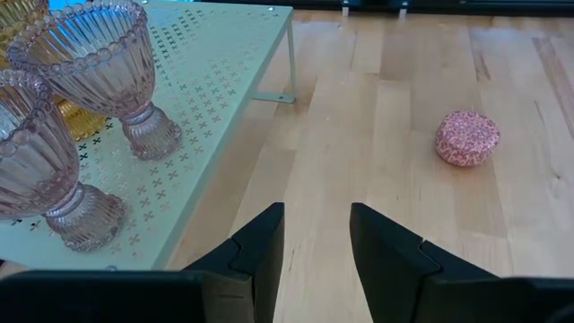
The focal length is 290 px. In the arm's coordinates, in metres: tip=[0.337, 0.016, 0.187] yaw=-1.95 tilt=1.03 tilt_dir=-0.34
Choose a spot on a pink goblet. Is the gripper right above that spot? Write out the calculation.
Pink goblet: pixel (100, 83)
Spot straight below the gripper: (315, 322)
Offset right in the picture ~ -0.107 m
Offset up in the picture ~ 0.072 m
Picture right, in the arm's axes = (cos(yaw), sin(yaw)) = (cos(-1.95), sin(-1.95)) = (-0.370, -0.929)
Picture up, in the arm's axes = (-sin(yaw), cos(yaw)) = (0.929, -0.370)
Move = offset right * picture right + offset up * picture up = -0.107 * (-0.370, -0.929) + 0.072 * (0.929, -0.370) = (0.106, 0.073) m
Target = tip + move = (0.337, 0.016) + (0.106, 0.073) = (0.443, 0.089) m
Distance to move = sqrt(0.106**2 + 0.073**2) = 0.129 m
Lined up (within 0.02 m)? 0.129 >= 0.02, so no
